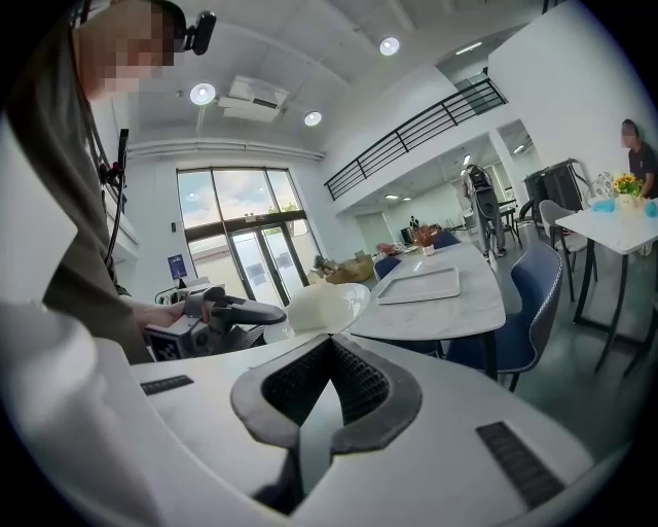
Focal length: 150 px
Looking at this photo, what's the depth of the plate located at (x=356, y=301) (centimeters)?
approximately 19.0 cm
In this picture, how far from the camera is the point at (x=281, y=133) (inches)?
approximately 167.0 in
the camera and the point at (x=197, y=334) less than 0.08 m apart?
no
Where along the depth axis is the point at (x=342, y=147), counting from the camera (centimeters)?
approximately 466.2 cm
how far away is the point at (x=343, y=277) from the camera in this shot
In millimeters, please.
approximately 4319 mm
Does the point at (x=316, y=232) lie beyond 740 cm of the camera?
no
